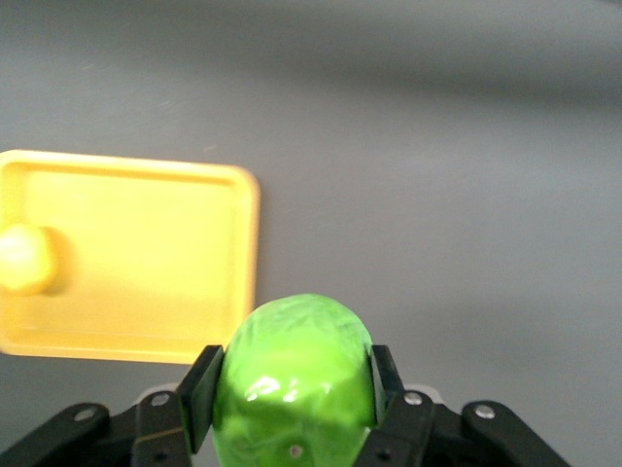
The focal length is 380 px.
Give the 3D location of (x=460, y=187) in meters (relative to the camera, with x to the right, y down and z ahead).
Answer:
(0.206, -0.067, 0.526)

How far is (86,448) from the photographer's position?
3.86 inches

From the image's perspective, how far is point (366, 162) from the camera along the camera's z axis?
1.688 ft

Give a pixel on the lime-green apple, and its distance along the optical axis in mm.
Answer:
[293, 355], 138 mm

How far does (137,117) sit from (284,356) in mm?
458

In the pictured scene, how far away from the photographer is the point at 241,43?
0.487 metres

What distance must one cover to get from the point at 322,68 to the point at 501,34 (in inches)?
9.87

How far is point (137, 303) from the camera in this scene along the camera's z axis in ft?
1.677

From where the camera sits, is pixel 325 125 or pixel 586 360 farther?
pixel 586 360

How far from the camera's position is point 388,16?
1.629 feet

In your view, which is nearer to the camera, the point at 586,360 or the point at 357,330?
the point at 357,330

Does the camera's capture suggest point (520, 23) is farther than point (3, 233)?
Yes

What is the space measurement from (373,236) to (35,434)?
1.502 feet

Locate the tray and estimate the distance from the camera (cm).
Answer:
(147, 341), 51.3 cm

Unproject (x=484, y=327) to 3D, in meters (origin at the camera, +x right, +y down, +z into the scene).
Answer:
(0.252, 0.136, 0.551)

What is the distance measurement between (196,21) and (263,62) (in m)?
0.099

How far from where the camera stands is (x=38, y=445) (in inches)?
3.75

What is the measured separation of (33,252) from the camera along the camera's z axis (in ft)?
1.476

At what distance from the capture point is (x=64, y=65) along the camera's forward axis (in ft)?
1.560
